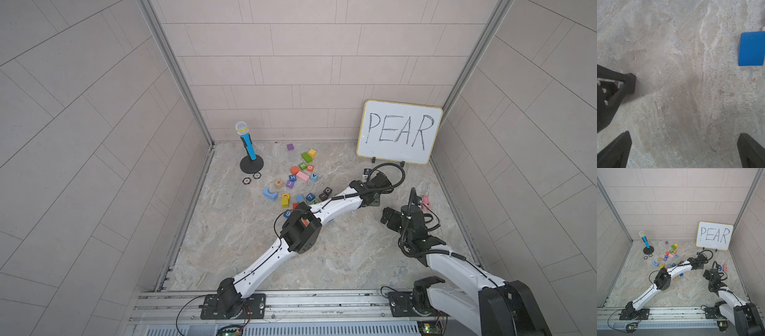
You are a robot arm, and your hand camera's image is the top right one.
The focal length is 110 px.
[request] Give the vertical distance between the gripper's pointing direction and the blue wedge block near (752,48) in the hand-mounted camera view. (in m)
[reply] 0.050 m up
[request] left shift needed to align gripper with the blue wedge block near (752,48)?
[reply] no
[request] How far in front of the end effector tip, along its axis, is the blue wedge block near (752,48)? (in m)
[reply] 0.082 m
